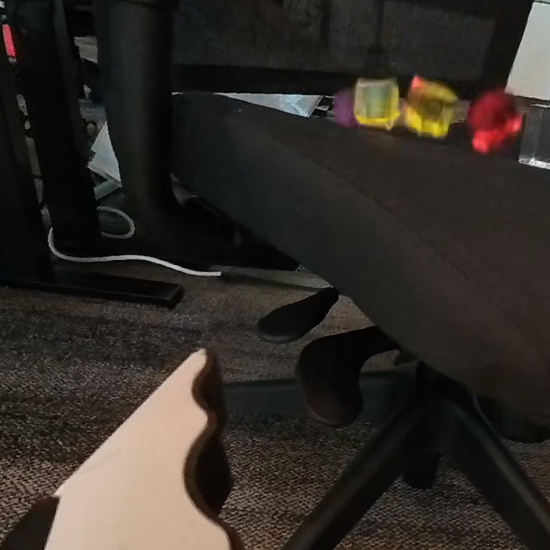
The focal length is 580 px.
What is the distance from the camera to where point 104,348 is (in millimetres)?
1058

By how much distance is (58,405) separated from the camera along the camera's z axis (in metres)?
0.902

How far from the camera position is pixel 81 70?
7.048 ft

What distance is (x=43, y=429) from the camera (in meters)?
0.848

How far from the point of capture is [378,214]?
9.41 inches
